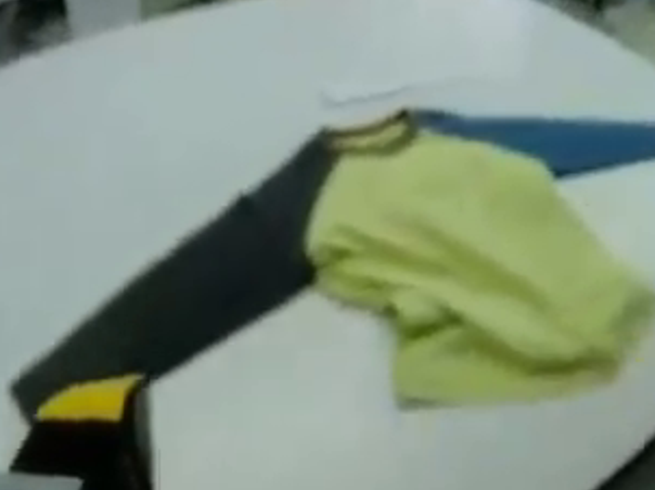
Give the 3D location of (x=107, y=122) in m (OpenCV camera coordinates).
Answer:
(-0.352, -0.177, 0.647)

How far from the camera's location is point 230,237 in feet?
1.531

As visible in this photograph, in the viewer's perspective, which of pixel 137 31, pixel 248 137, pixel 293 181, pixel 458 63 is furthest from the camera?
pixel 137 31

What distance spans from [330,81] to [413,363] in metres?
0.494

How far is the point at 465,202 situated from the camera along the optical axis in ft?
1.580

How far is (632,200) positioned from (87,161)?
0.722 metres

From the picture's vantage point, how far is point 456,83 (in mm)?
686

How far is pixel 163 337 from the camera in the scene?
388 mm

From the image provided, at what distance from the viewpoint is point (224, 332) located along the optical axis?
390mm

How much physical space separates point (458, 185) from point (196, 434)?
375 mm

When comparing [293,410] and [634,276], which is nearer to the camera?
[293,410]

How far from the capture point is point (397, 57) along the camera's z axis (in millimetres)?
756

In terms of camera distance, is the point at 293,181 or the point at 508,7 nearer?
the point at 293,181

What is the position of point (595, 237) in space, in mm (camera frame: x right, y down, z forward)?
(283, -3, 434)

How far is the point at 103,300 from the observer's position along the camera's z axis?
417 mm

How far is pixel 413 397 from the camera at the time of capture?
1.115 feet

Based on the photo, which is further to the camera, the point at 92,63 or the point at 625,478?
the point at 92,63

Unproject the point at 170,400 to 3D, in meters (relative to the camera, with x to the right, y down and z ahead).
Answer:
(-0.132, 0.127, 0.348)

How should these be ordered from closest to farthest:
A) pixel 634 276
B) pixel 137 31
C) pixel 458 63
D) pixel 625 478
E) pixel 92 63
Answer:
1. pixel 625 478
2. pixel 634 276
3. pixel 458 63
4. pixel 92 63
5. pixel 137 31

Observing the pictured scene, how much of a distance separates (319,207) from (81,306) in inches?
10.79

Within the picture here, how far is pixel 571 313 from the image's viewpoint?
0.362 meters

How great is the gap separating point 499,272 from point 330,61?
512mm

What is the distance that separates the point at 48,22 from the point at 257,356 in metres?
3.324
